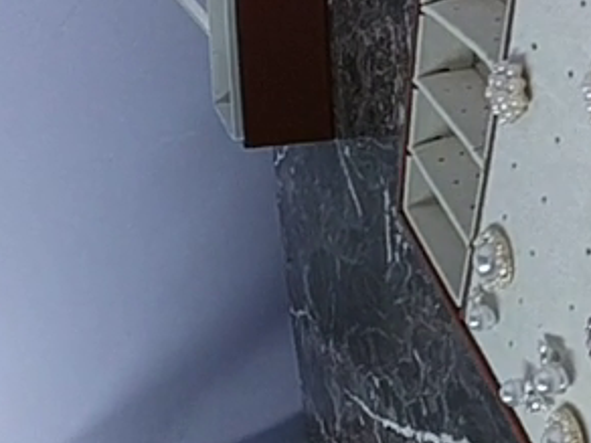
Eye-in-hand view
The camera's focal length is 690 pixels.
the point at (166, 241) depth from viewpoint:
31.5 inches
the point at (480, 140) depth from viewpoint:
6.8 inches
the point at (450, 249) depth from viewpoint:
8.2 inches
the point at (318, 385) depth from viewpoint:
25.0 inches
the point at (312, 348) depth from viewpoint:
25.4 inches
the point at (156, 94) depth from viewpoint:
31.0 inches
